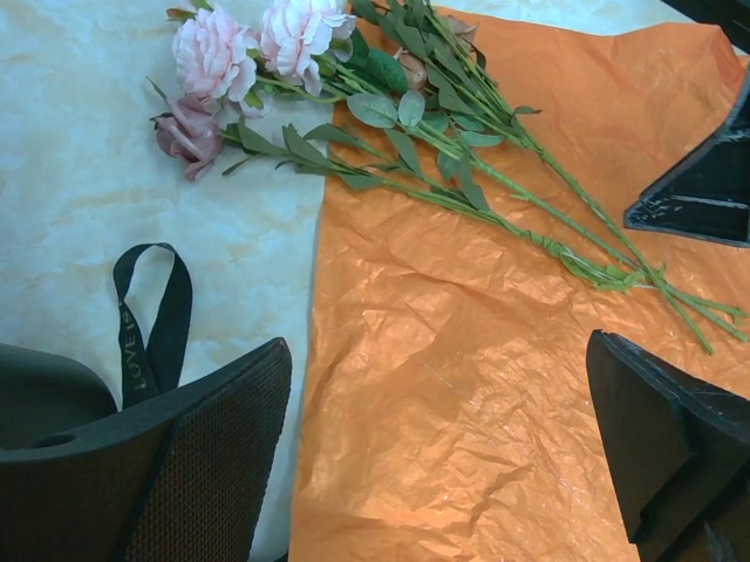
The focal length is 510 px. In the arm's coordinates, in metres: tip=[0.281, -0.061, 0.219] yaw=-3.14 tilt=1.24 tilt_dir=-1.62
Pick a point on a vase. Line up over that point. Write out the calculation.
Vase: at (11, 381)
Going straight down, the gripper lands at: (400, 416)
Error right in the image ~ -0.186 m
Error up in the image ~ 0.004 m
Image right, in the arm's axes = (cos(yaw), sin(yaw)) = (cos(-3.14), sin(-3.14)) = (-1.000, -0.002)
Image up, in the arm's axes = (-sin(yaw), cos(yaw)) = (0.002, -1.000)
Move = error right * image right + error up * image up = -0.186 * (-1.000, -0.002) + 0.004 * (0.002, -1.000) = (0.186, -0.004) m
Target = tip + move = (0.281, -0.061) + (0.186, -0.004) = (0.467, -0.065) m
Length of the move = sqrt(0.186**2 + (-0.004)**2) = 0.186 m
Already lined up (within 0.02 m)? 0.186 >= 0.02, so no
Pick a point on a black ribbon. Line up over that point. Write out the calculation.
Black ribbon: at (157, 316)
Going straight down, the gripper lands at: (400, 416)
Error right in the image ~ -0.160 m
Error up in the image ~ 0.060 m
Image right, in the arm's axes = (cos(yaw), sin(yaw)) = (cos(-3.14), sin(-3.14)) = (-1.000, -0.002)
Image up, in the arm's axes = (-sin(yaw), cos(yaw)) = (0.002, -1.000)
Move = error right * image right + error up * image up = -0.160 * (-1.000, -0.002) + 0.060 * (0.002, -1.000) = (0.160, -0.060) m
Target = tip + move = (0.281, -0.061) + (0.160, -0.060) = (0.441, -0.121) m
Length of the move = sqrt(0.160**2 + (-0.060)**2) = 0.171 m
Already lined up (within 0.02 m)? 0.171 >= 0.02, so no
